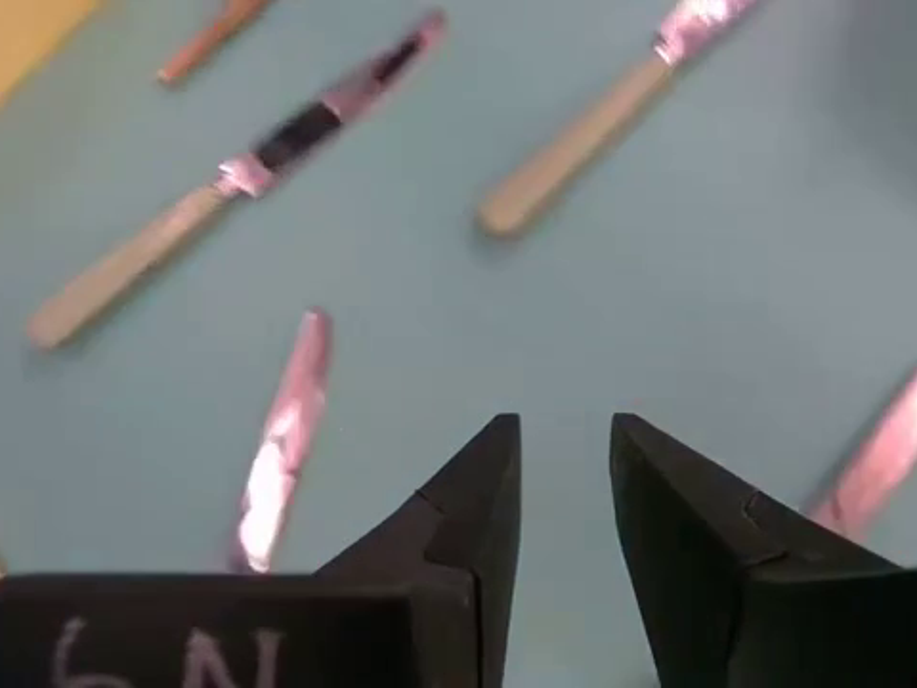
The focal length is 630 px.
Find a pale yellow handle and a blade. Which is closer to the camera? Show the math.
Pale yellow handle: pixel (530, 190), depth ~ 23.8 cm
Blade: pixel (887, 457), depth ~ 20.7 cm
Depths: 20.7 < 23.8
Closer to the camera: blade
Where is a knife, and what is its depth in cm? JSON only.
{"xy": [300, 402], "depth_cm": 24.1}
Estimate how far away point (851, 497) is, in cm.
20.6
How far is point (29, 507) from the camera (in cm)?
24.8
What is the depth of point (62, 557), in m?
0.242
